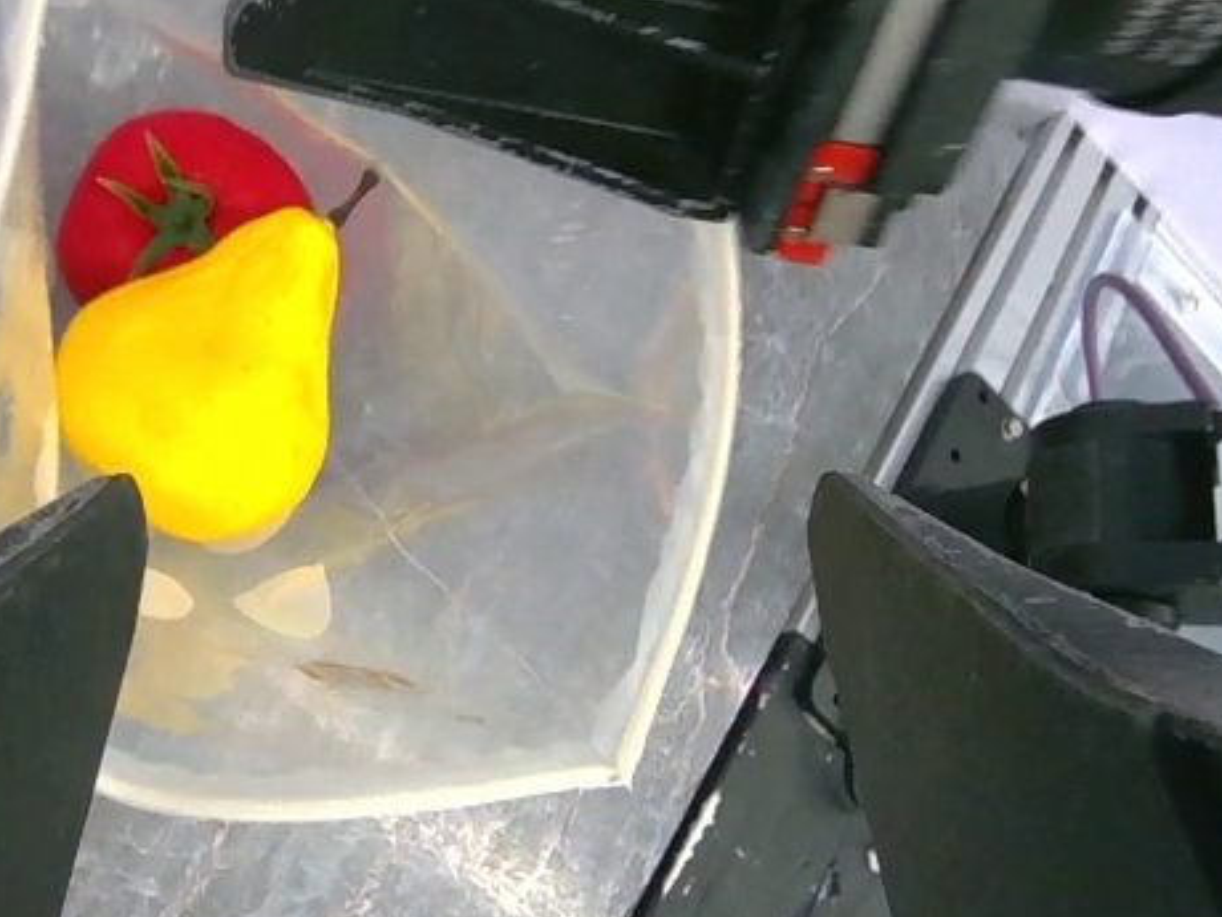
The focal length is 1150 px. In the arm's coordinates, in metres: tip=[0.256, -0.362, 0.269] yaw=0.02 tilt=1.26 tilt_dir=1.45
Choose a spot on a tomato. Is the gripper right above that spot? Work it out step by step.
Tomato: at (179, 179)
Spot straight below the gripper: (151, 665)
Offset right in the picture ≈ -0.014 m (measured parallel to the ground, though from here the point appears right of the landing spot)
Offset up in the picture ≈ 0.140 m
Picture right, in the arm's axes = (cos(yaw), sin(yaw)) = (cos(0.02), sin(0.02)) = (1.000, 0.020)
Picture up, in the arm's axes = (-sin(yaw), cos(yaw)) = (-0.020, 1.000)
Move = offset right * picture right + offset up * picture up = -0.014 * (1.000, 0.020) + 0.140 * (-0.020, 1.000) = (-0.017, 0.140) m
Target = tip + move = (0.256, -0.362) + (-0.017, 0.140) = (0.239, -0.222) m
Distance to move = sqrt((-0.017)^2 + 0.140^2) = 0.141 m
Lined up (within 0.02 m)? 0.141 >= 0.02, so no
